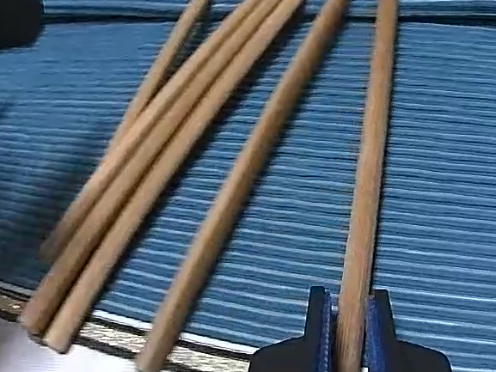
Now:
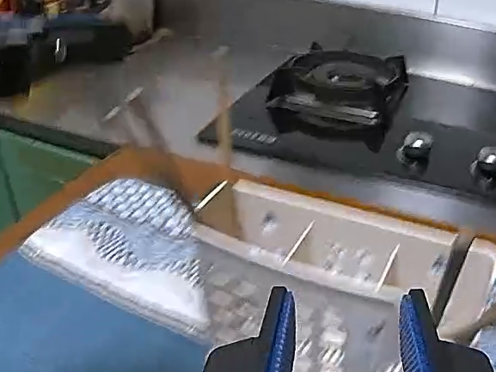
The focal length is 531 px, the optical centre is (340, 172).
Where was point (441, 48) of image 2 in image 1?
out of view
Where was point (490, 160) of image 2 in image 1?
out of view
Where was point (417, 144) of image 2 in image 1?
out of view
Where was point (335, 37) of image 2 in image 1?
out of view
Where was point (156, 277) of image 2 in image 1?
out of view
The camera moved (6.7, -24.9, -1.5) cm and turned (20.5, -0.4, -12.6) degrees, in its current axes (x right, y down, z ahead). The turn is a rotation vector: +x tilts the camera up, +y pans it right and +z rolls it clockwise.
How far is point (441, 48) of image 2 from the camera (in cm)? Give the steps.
In image 1: out of view, so can't triangulate
Depth by eye: about 104.7 cm
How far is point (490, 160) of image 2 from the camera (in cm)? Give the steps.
In image 1: out of view, so can't triangulate
Depth by eye: about 72.6 cm
